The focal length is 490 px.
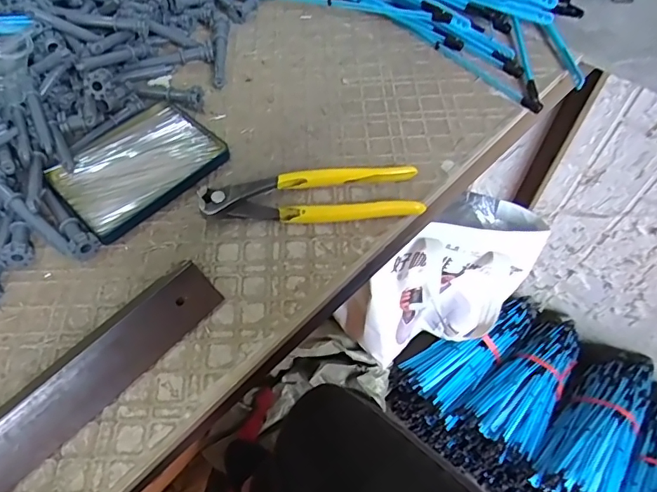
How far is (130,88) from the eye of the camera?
1.421 ft

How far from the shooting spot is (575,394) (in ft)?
3.071

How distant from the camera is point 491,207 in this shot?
0.758m

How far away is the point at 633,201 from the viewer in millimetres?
732

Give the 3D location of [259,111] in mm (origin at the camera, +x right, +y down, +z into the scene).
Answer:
(-63, -122, 444)

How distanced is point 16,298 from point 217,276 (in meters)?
0.145

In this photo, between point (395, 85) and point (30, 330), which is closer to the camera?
point (30, 330)

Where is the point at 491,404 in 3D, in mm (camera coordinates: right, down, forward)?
(271, 268, 861)

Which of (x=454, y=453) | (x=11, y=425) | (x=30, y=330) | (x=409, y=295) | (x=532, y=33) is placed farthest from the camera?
(x=454, y=453)

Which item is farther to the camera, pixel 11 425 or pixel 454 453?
pixel 454 453

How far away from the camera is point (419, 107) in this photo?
0.443 meters

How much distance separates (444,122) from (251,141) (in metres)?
0.165

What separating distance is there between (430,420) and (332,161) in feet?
2.068

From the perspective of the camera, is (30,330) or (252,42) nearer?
(30,330)

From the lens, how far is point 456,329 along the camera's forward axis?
887 millimetres

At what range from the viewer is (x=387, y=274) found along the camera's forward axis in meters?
0.763

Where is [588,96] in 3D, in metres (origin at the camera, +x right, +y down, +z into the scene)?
(0.323, -0.187, 0.650)

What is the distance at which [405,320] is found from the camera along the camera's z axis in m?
0.818

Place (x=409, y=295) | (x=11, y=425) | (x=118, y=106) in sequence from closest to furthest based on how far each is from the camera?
1. (x=11, y=425)
2. (x=118, y=106)
3. (x=409, y=295)

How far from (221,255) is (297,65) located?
22.8 cm

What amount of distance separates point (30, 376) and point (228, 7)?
405 mm

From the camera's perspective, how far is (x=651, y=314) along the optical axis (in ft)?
2.772

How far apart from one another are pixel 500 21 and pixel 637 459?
75.2 cm
